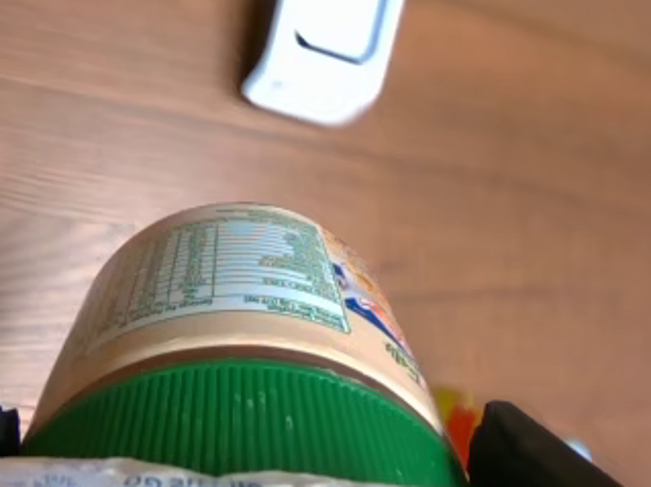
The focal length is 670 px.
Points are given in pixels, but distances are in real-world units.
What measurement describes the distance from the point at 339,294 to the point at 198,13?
1.453ft

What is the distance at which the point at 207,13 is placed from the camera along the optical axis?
1.642ft

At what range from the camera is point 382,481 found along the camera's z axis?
2.90 inches

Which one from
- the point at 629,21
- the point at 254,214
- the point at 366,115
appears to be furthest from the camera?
the point at 629,21

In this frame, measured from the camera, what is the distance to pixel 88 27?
45.1 centimetres

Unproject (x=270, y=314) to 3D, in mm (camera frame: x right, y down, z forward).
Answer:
(-8, 10, 93)

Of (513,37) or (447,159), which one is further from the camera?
(513,37)

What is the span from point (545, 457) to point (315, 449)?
2.7 centimetres

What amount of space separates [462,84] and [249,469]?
60.1cm

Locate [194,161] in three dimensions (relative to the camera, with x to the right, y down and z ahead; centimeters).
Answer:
(-9.8, -6.1, 48.5)

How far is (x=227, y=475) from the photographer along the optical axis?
0.219 feet

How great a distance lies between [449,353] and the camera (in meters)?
0.592

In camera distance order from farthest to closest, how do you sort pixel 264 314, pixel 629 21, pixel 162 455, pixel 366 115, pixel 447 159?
1. pixel 629 21
2. pixel 447 159
3. pixel 366 115
4. pixel 264 314
5. pixel 162 455

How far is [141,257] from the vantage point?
0.111 meters

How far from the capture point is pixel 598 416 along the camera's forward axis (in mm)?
677

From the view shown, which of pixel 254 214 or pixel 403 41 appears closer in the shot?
pixel 254 214

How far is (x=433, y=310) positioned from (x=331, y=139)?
171 millimetres

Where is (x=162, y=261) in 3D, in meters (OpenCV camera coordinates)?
(-0.027, 0.003, 0.106)

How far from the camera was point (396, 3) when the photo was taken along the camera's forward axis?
0.493 metres

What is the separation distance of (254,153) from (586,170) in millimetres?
370

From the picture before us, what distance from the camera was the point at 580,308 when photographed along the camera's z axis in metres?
0.679

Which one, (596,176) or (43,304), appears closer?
(43,304)

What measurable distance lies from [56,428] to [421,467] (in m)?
0.044
